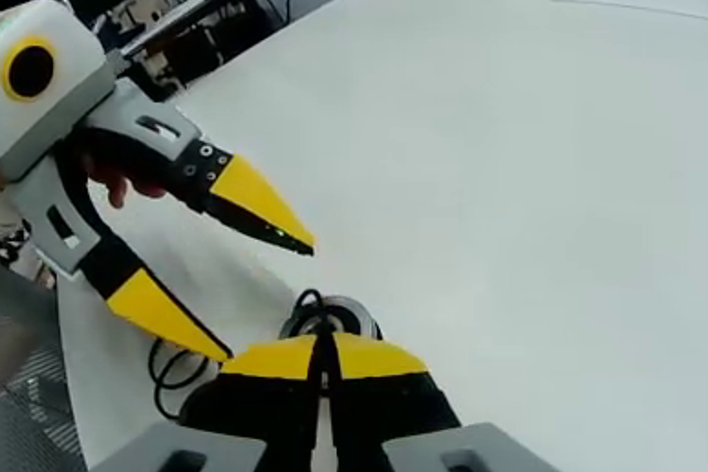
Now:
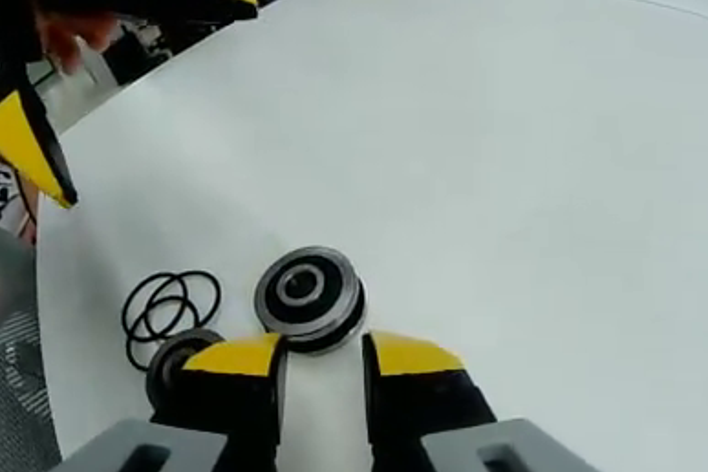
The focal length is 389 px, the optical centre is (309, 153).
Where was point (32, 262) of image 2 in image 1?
[52, 305]
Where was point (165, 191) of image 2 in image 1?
[182, 234]
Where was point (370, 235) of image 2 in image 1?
[386, 275]
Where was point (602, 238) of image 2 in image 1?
[612, 266]
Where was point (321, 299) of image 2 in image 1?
hidden
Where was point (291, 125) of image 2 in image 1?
[303, 163]
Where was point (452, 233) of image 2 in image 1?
[466, 270]
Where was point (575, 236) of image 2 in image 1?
[585, 266]
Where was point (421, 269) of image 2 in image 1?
[437, 308]
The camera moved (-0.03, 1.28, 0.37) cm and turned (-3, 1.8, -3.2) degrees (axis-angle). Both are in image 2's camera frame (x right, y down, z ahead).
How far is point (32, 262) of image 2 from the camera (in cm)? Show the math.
Match in image 1: (52, 305)
Lens distortion: too large to triangulate
Estimated depth ~ 26.5 cm
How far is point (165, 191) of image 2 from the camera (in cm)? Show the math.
Match in image 1: (182, 234)
Lens distortion: too large to triangulate
Estimated depth ~ 26.9 cm
